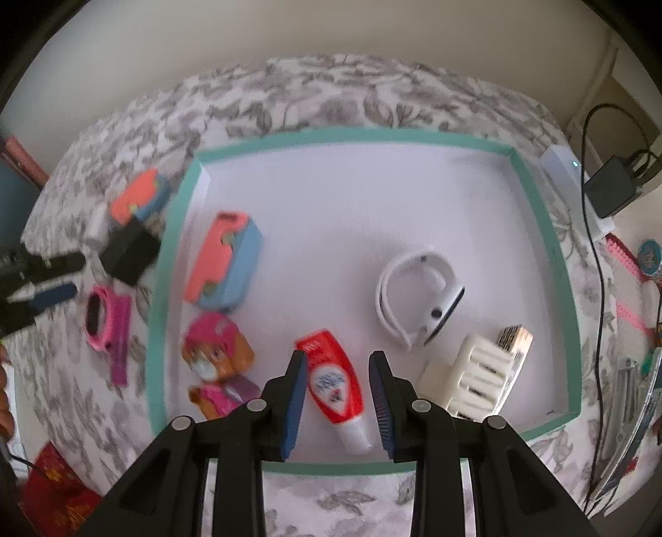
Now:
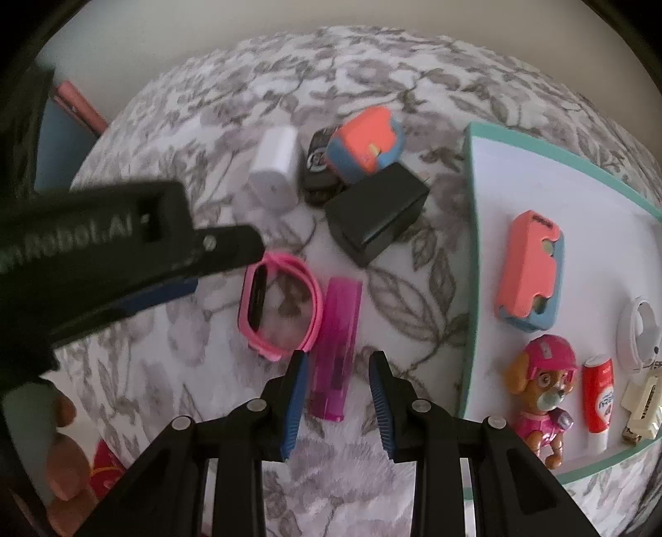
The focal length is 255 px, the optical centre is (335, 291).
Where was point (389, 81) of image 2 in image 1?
[189, 131]
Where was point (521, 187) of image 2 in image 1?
[248, 189]
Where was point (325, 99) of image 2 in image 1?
[147, 163]
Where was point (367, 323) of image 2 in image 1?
[134, 321]
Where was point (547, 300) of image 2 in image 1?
[216, 284]
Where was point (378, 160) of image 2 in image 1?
[134, 215]
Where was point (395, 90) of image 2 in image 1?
[189, 138]
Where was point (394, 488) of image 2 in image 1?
hidden
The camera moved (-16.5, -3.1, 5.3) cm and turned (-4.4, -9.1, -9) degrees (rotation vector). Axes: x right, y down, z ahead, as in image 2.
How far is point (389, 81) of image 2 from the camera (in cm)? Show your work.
In image 1: (189, 131)
Lens distortion: too large to triangulate
Depth ≈ 18.9 cm
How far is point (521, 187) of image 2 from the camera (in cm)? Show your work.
In image 1: (248, 189)
Lens distortion: too large to triangulate
Depth ≈ 14.1 cm
